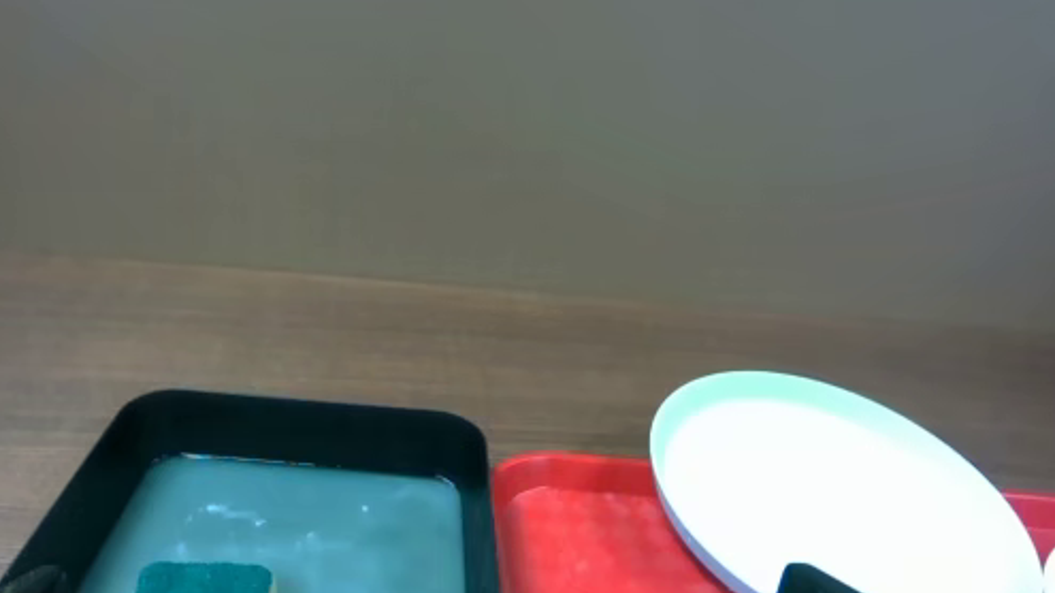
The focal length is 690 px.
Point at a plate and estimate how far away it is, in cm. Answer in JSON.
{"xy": [802, 476], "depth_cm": 40.4}
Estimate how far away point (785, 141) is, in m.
0.55
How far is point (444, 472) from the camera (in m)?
0.38
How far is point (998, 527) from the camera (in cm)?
35.0
